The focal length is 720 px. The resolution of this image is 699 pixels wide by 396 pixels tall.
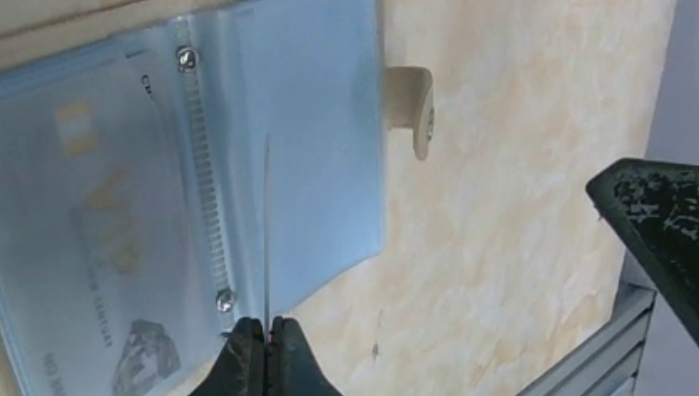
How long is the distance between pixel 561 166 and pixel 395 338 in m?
0.15

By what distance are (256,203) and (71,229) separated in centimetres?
6.1

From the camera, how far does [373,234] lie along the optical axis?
25.7cm

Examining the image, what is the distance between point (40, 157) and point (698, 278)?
0.488 feet

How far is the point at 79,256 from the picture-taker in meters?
0.16

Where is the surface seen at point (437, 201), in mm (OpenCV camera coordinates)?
(35, 2, 302)

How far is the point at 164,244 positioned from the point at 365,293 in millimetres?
112

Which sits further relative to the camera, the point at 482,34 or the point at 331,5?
the point at 482,34

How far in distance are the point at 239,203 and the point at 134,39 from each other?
5.6cm

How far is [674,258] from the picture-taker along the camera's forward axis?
175mm

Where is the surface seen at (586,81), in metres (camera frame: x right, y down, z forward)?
(0.119, -0.059, 0.390)

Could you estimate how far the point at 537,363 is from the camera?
441 millimetres

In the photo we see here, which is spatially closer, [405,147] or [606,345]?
[405,147]

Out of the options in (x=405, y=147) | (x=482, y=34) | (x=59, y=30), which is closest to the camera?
(x=59, y=30)

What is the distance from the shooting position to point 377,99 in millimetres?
242

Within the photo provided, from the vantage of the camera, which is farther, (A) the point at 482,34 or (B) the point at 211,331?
(A) the point at 482,34

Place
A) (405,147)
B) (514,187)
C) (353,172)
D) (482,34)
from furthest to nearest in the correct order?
(514,187)
(482,34)
(405,147)
(353,172)

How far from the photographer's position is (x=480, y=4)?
0.29m

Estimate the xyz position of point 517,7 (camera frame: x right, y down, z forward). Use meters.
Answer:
(0.068, -0.079, 0.314)

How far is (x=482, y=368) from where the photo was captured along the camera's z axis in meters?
0.38

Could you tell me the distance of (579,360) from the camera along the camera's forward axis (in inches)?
19.53

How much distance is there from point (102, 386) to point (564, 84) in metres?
0.28

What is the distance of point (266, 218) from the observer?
8.39 inches
